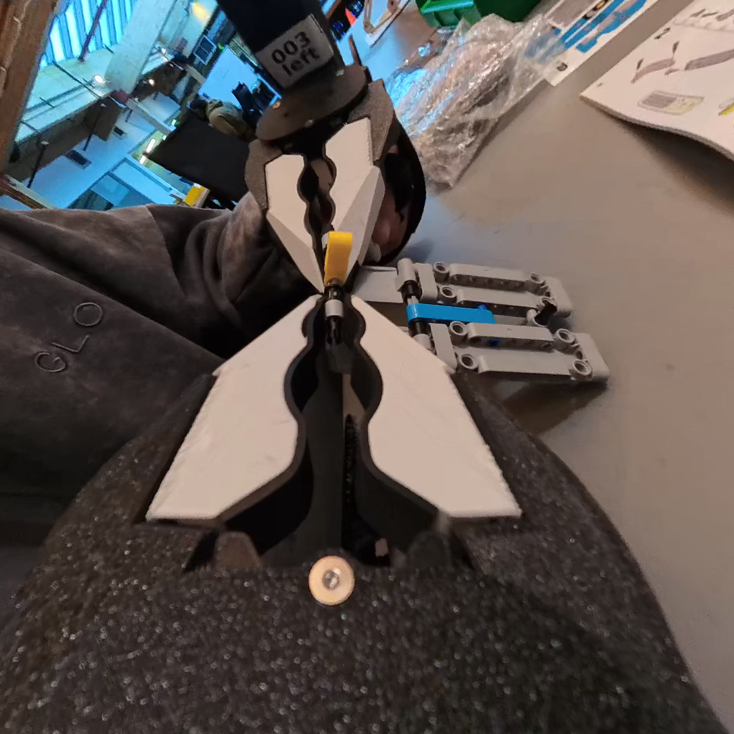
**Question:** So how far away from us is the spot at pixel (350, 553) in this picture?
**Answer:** About 22.1 centimetres from the camera.

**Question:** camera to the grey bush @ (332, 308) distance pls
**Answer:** I'd estimate 13.7 centimetres.

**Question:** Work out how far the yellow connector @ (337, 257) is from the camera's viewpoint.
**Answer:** About 14.0 centimetres.

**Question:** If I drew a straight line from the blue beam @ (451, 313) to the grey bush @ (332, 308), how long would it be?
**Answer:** About 5.3 centimetres, straight-line.

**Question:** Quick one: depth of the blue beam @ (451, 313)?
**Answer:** Close to 16.1 centimetres.

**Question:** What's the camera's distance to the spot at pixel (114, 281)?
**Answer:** Close to 33.1 centimetres.

